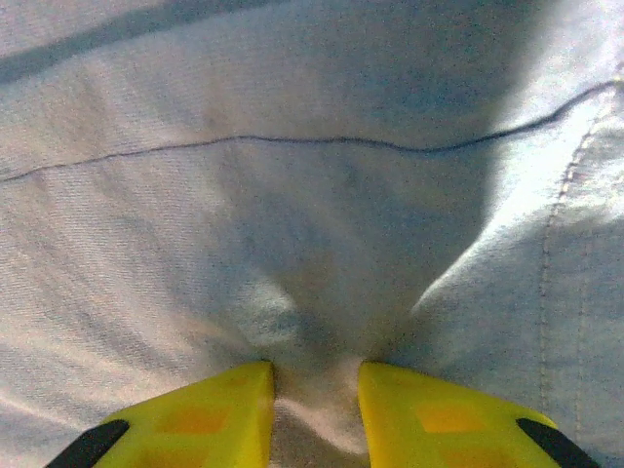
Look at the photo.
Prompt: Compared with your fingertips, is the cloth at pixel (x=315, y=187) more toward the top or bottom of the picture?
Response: The cloth at pixel (x=315, y=187) is closer to the top edge than the fingertips.

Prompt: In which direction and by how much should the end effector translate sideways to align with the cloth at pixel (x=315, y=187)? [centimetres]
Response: Close to 0.1 cm left.

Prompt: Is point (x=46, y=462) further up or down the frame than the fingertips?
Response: In the frame, point (x=46, y=462) appears further down.

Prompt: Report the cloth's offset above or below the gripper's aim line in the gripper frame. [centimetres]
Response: Moving 4.8 cm up aligns it.

